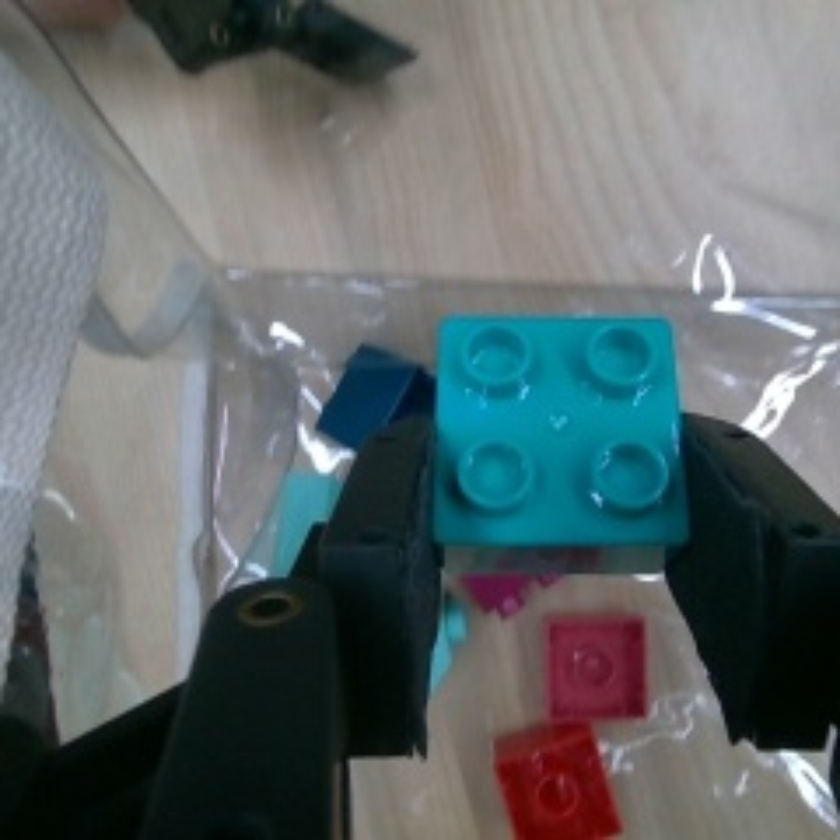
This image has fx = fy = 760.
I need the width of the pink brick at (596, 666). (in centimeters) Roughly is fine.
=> 3 cm.
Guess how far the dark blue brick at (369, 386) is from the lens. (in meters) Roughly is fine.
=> 0.23 m.
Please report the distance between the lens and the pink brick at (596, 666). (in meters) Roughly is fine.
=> 0.24 m.
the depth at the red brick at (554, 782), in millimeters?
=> 225 mm.
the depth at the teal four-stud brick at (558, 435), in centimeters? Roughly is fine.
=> 10 cm.
